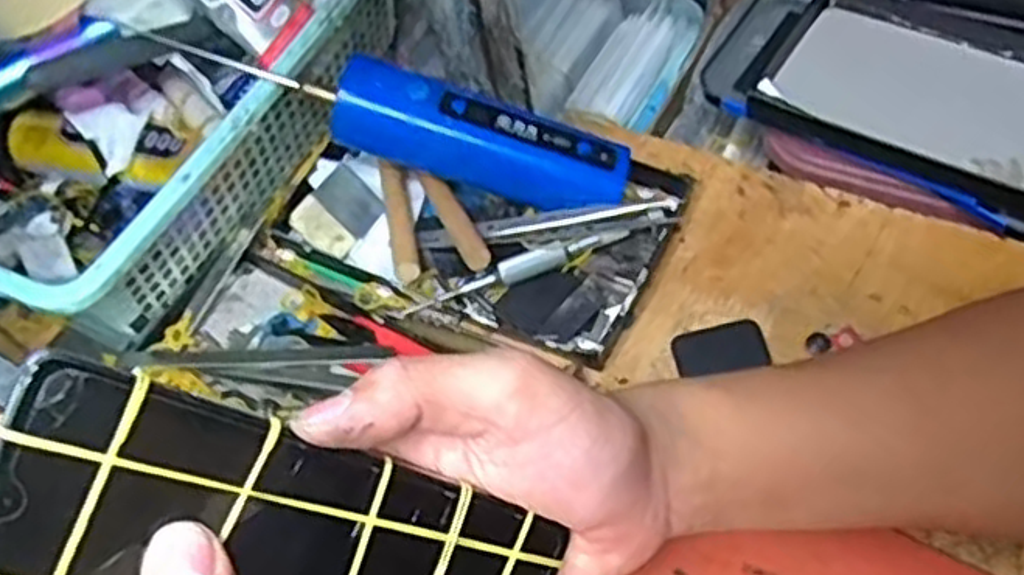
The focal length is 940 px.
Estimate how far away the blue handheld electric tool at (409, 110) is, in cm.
42.1
